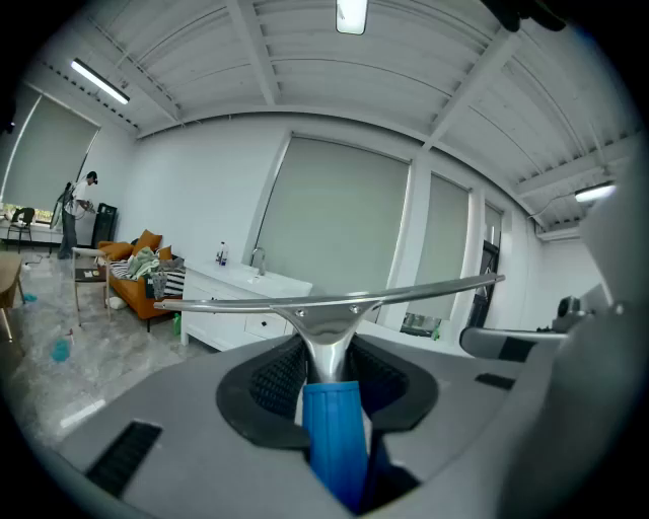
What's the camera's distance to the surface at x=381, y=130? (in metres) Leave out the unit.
1.518
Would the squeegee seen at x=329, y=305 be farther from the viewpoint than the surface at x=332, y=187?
No
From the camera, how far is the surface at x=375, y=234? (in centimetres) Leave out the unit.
168.9
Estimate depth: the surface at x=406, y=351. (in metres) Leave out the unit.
0.071
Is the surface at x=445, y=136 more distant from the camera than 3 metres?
No
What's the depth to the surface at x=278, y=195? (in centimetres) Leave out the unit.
171.3
